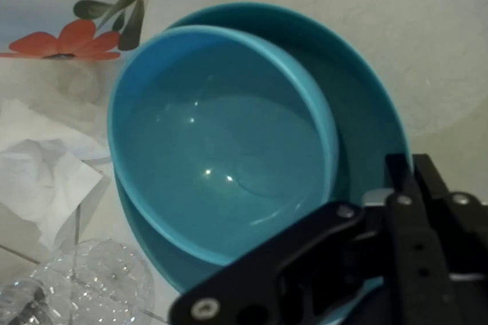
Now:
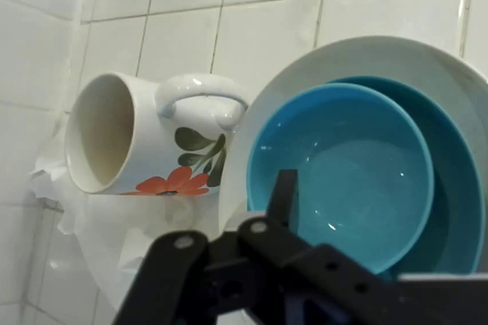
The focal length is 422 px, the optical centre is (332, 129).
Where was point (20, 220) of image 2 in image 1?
out of view
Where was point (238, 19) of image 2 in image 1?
out of view
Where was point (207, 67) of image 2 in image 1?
out of view
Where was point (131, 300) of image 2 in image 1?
on the gripper
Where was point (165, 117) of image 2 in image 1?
out of view
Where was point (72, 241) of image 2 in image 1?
out of view
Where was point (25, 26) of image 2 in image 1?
out of view
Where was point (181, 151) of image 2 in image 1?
out of view
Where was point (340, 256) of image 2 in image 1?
on the gripper
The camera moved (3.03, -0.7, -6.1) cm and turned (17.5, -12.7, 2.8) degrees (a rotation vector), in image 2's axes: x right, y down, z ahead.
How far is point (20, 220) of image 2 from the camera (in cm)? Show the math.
Same point in image 1: out of view, so can't triangulate
Estimated depth ≈ 48.2 cm
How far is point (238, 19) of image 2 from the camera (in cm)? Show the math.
Same point in image 1: out of view, so can't triangulate
Estimated depth ≈ 37.0 cm
